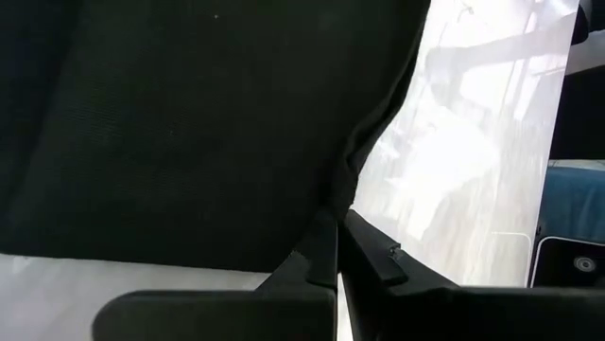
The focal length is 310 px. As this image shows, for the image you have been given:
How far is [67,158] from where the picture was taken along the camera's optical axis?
85 millimetres

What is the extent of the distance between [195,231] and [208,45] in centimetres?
6.1

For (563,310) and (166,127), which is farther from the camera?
(166,127)

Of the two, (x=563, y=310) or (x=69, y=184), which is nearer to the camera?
(x=563, y=310)

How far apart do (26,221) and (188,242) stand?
0.04 m

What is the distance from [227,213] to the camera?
0.10 metres

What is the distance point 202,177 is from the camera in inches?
3.96

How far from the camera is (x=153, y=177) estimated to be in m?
0.10

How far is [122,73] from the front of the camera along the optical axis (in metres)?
0.09

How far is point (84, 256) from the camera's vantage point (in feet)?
0.28

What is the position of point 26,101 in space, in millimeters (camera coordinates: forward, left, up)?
(81, 74, 19)

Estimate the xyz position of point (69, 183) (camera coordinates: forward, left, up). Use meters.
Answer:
(0.085, 0.066, -0.003)

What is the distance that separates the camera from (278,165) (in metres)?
0.11

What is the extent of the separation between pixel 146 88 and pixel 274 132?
0.138 feet

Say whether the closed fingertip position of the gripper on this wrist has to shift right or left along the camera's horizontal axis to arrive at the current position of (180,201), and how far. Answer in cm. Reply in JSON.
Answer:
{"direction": "left", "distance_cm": 5.0}

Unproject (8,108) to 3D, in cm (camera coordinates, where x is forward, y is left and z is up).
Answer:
(7.9, 7.7, 1.7)

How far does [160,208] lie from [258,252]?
0.115ft

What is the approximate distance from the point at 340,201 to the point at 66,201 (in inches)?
3.38

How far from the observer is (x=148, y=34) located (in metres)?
0.09

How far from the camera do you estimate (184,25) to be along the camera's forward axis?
0.319 ft

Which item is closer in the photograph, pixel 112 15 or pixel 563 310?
pixel 563 310

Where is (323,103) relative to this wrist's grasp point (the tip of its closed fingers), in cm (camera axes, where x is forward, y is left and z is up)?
(0.5, 0.3, 4.5)

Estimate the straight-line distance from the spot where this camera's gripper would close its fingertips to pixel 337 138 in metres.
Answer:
0.03

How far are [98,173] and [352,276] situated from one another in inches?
3.05
